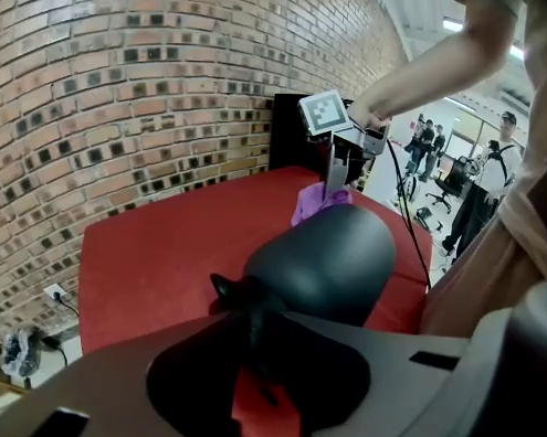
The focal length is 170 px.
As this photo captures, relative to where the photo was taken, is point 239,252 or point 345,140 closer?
point 345,140

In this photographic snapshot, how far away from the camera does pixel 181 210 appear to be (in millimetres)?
376

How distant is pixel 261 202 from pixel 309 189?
0.174 meters

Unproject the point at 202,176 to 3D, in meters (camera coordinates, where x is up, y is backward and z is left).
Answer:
(0.198, -0.710, 0.320)

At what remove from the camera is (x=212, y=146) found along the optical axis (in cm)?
67.0

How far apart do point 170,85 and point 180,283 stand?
63.7 cm

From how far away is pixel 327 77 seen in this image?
934 millimetres

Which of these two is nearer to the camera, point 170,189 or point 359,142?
point 359,142

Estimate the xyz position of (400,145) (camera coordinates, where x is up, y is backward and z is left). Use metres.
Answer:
(0.667, -1.284, -1.167)

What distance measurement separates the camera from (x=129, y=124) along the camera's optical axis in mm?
395

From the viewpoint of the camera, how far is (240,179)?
1.820 feet

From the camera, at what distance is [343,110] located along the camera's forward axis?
0.229 meters

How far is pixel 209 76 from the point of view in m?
0.498

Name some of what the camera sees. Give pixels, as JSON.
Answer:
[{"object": "kettle", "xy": [334, 262]}]

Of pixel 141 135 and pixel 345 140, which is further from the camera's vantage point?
pixel 141 135

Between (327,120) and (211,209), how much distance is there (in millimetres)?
313

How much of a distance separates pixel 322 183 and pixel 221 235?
0.219 m

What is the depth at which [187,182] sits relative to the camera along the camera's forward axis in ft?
2.195
